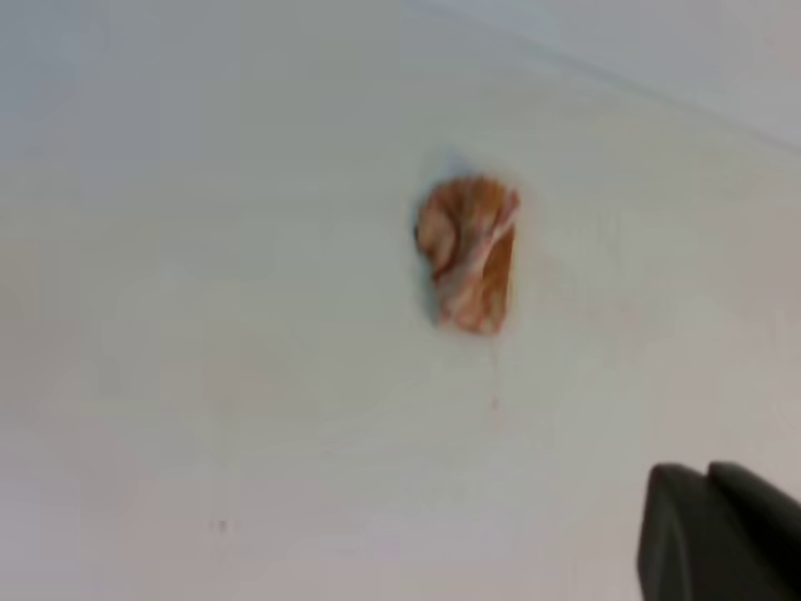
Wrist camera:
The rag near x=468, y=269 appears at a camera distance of 475 mm.
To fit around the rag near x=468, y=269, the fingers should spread 63 mm.
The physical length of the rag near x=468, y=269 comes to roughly 102 mm.
